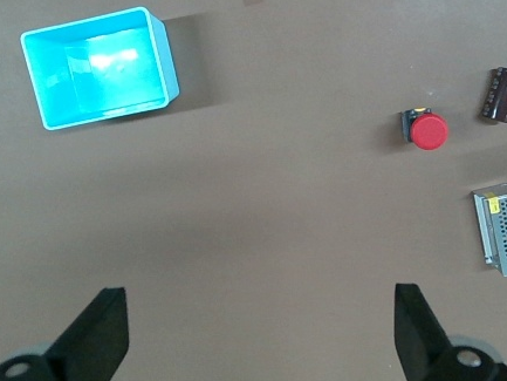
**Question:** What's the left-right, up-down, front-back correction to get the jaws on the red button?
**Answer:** 15.6cm right, 2.8cm up and 31.9cm forward

